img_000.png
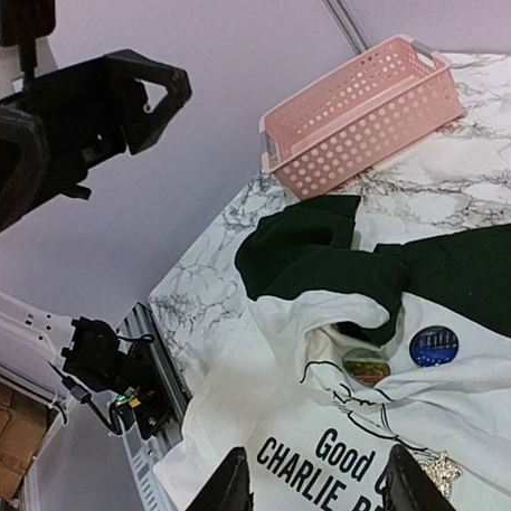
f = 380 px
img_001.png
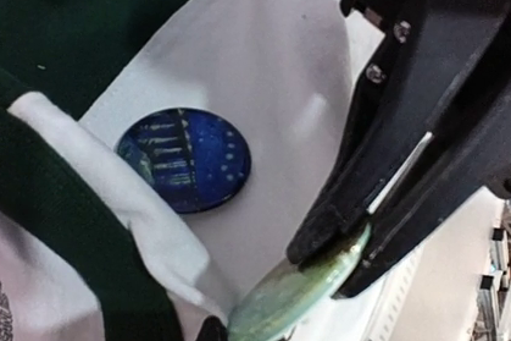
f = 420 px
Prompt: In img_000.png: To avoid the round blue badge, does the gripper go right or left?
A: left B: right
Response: A

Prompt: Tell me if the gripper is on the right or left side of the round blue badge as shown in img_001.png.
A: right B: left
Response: A

